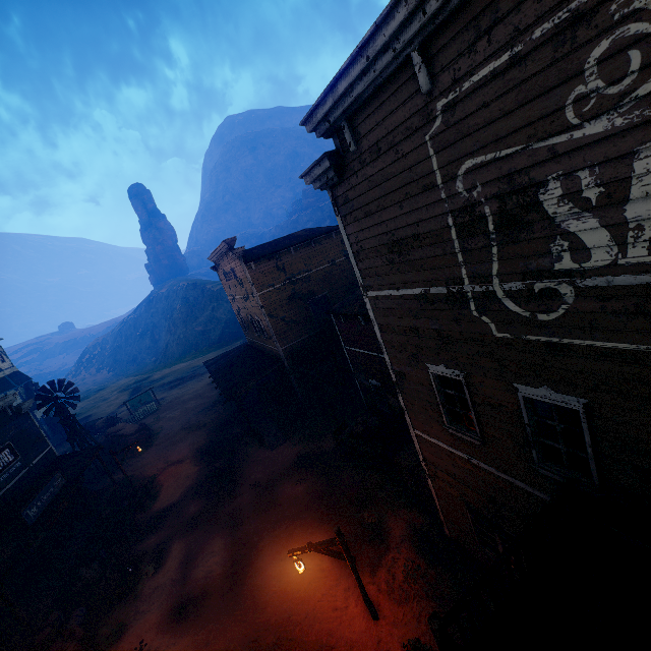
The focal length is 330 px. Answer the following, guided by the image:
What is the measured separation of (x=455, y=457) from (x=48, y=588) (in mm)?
18529

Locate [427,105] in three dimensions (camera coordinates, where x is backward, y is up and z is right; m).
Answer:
(-4.57, 3.09, 1.43)

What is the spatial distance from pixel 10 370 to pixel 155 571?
1456 inches

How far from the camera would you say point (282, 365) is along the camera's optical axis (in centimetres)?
2323

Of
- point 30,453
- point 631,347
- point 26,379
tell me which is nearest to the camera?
point 631,347

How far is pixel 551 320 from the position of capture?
4.36m

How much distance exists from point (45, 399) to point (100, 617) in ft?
53.2

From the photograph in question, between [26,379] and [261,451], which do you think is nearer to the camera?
[261,451]

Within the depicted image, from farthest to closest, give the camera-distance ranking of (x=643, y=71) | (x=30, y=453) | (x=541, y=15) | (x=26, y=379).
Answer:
(x=26, y=379) > (x=30, y=453) > (x=541, y=15) > (x=643, y=71)

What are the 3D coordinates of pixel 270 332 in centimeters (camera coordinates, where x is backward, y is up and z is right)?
(-2203, -45, -375)

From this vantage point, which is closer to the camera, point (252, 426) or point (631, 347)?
point (631, 347)

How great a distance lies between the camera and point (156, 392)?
147 ft

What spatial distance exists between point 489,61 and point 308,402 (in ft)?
71.2

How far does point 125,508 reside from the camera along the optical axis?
64.0 ft

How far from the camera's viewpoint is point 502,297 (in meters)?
4.82

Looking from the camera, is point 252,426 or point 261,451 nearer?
point 261,451

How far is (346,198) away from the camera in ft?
23.1

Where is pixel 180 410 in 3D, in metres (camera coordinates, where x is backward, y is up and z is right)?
(-33.66, -8.78, -14.99)

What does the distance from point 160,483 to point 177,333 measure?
49.3m

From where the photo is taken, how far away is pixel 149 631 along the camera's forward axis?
1176 cm

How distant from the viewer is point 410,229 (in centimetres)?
584

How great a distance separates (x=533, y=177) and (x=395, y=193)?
7.82ft

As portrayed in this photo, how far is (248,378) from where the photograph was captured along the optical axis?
22094mm
